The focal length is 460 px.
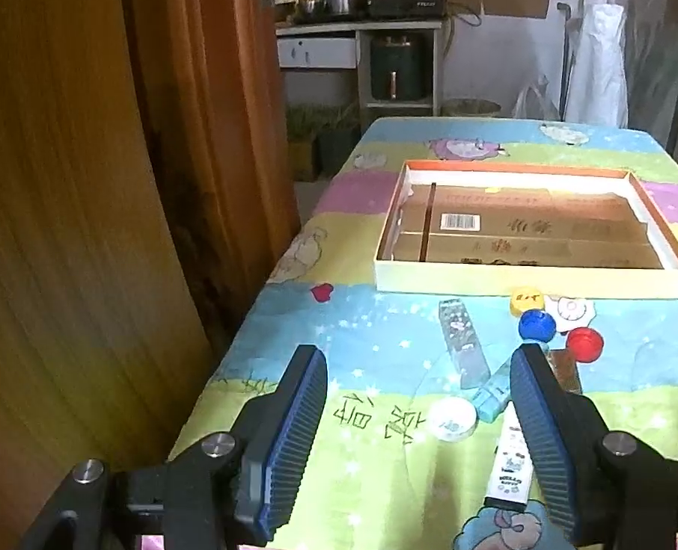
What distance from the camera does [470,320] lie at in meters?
0.34

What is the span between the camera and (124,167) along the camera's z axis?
10.26 inches

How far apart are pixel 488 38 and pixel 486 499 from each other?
7.298ft

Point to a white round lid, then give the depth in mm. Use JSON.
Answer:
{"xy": [453, 418], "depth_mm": 284}

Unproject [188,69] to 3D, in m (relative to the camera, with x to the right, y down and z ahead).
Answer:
(-0.122, -0.153, 0.316)

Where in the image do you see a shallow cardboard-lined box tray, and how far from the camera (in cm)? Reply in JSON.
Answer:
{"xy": [533, 231], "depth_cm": 45.1}

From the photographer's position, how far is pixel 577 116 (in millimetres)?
1482

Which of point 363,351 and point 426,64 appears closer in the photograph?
point 363,351

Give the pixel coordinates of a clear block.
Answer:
(464, 342)

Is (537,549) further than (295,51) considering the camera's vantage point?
No

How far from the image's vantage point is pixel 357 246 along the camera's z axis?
0.47 metres

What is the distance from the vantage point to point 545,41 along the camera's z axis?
73.86 inches

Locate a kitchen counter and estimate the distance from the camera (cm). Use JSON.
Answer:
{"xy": [361, 25], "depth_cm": 163.8}

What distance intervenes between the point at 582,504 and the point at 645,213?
19.61 inches

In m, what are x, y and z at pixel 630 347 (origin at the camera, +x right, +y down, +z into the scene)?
(0.228, 0.063, 0.309)

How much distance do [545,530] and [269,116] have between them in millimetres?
403

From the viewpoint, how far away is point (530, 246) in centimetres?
43.3

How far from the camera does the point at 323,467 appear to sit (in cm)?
27.2

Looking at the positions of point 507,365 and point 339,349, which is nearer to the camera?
point 507,365

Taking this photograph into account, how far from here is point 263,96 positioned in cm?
40.0

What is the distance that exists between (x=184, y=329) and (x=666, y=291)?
0.41 m
